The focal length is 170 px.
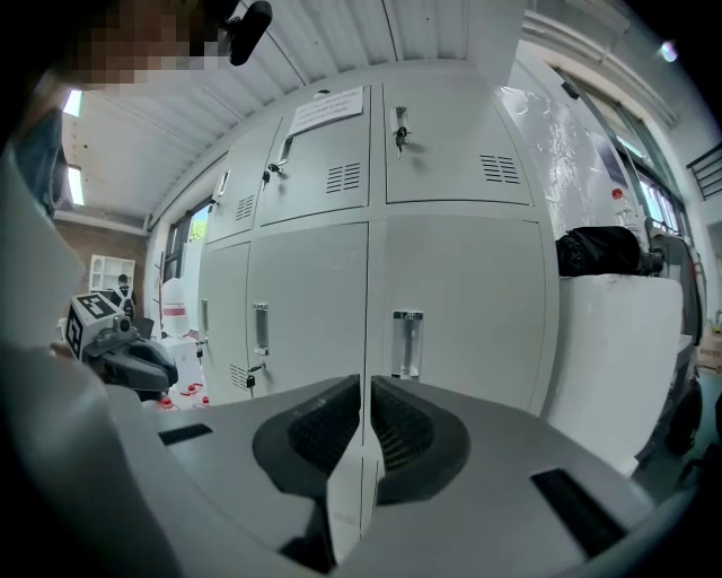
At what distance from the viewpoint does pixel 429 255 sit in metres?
0.251

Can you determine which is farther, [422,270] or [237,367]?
[237,367]

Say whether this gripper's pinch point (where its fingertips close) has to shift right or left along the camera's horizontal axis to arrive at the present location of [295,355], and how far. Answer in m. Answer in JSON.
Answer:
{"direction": "left", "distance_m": 0.126}

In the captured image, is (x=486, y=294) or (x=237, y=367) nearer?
(x=486, y=294)

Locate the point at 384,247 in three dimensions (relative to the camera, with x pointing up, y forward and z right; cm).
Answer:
(7.0, 27.2, 3.4)

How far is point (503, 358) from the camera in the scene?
0.210m

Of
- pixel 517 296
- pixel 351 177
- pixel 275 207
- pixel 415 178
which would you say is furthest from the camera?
pixel 275 207

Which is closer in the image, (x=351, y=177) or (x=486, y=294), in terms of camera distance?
(x=486, y=294)

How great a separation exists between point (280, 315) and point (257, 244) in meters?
0.182

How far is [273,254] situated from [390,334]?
289 millimetres

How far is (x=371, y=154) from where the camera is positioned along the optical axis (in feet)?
0.941

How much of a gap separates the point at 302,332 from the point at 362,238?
20.2cm

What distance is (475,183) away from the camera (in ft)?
0.764

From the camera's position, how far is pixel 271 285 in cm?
33.3

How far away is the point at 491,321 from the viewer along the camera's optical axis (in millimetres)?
220

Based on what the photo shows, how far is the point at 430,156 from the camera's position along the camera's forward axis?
0.255 m

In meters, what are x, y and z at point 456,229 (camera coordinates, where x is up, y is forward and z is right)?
(0.097, 0.241, 0.148)

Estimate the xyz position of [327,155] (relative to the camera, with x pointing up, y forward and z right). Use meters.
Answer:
(0.302, 0.316, -0.079)

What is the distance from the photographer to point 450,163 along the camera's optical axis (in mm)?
245

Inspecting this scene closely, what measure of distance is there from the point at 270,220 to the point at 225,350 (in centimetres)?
37.6

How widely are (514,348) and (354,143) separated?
19.28 inches

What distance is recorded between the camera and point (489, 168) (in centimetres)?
22.5

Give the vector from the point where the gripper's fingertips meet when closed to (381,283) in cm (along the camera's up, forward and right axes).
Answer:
(6.4, 16.3, 3.7)

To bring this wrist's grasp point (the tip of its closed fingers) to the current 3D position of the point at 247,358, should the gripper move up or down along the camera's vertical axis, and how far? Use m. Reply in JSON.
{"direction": "down", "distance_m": 0.114}

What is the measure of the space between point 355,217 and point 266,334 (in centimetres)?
29.8

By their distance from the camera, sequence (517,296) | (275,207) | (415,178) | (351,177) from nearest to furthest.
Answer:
(517,296)
(415,178)
(351,177)
(275,207)

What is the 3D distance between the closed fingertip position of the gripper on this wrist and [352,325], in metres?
0.173
